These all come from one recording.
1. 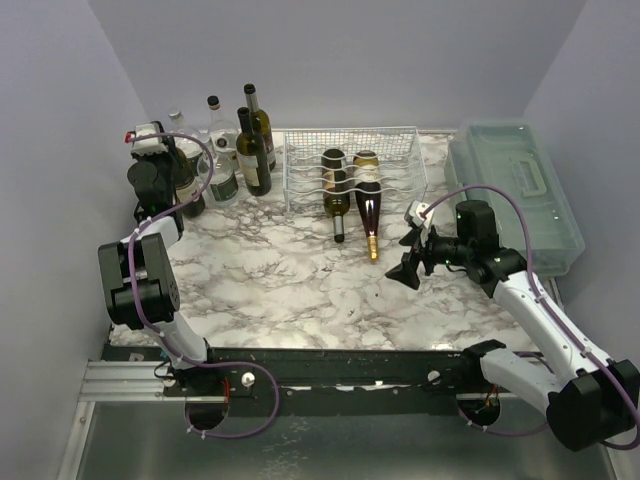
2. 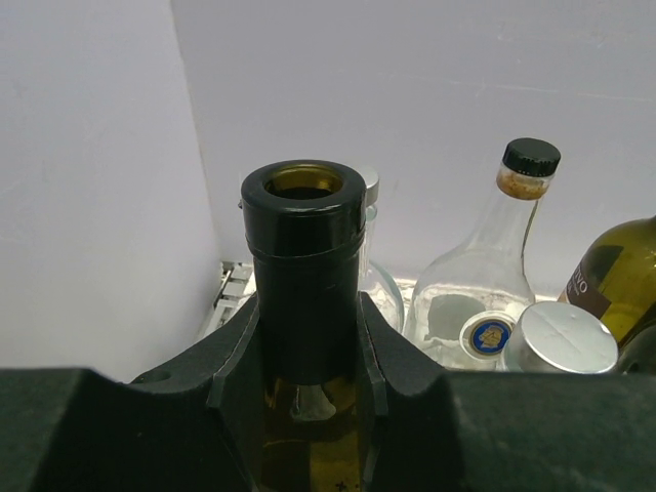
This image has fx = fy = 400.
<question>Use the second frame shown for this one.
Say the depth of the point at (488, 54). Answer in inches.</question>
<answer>13.3 inches</answer>
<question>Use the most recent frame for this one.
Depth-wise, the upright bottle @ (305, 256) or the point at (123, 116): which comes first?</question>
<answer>the upright bottle @ (305, 256)</answer>
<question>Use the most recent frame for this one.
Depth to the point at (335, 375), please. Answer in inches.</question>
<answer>4.5 inches</answer>
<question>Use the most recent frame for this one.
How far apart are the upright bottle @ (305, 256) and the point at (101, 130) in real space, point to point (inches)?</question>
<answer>9.7 inches</answer>
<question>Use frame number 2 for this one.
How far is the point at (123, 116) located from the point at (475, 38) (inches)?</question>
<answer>11.3 inches</answer>
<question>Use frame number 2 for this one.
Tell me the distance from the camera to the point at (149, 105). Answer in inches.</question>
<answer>12.8 inches</answer>
